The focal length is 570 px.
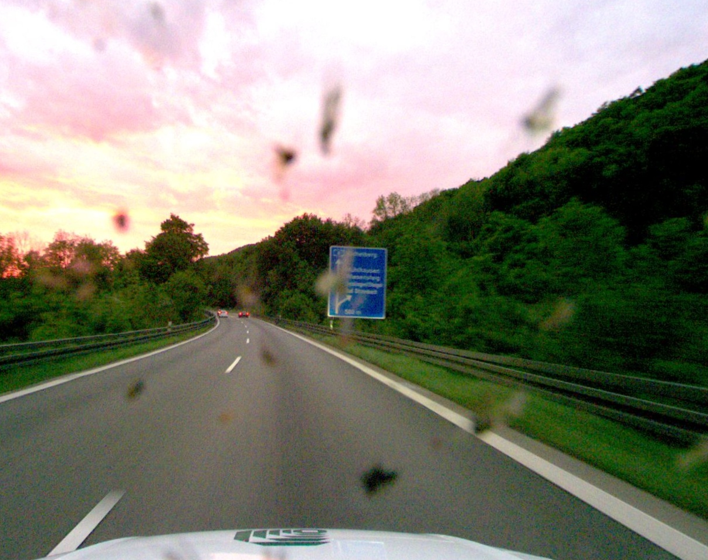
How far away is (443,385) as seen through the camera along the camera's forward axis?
11.7 meters

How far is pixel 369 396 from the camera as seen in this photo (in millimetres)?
10960

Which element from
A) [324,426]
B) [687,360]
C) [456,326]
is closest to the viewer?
[324,426]

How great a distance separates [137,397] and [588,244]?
108 feet

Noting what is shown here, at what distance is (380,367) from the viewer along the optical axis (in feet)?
57.4

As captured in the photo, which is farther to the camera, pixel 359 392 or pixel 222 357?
pixel 222 357

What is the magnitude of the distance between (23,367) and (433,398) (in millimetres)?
10161

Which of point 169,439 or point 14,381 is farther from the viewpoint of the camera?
point 14,381

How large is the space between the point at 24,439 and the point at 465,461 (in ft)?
17.5

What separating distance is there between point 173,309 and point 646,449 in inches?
2176

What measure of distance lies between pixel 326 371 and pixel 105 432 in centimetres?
911

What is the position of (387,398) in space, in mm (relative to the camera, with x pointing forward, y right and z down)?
(10664, 567, 2179)

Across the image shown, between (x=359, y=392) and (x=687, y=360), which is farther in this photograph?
(x=687, y=360)

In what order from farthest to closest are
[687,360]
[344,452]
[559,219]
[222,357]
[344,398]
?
[559,219] → [222,357] → [687,360] → [344,398] → [344,452]

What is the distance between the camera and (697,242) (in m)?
51.2

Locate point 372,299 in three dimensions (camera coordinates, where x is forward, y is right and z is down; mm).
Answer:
(45722, 1245, 1547)

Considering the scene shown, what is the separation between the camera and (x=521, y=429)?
784 cm

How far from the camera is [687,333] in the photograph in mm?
16108

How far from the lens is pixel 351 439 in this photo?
7.06 metres

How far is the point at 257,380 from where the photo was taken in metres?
13.8

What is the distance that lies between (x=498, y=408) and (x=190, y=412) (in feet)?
15.8

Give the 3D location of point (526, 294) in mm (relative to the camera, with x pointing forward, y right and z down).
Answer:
(37908, 10597, 968)

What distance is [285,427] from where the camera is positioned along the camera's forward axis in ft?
25.5
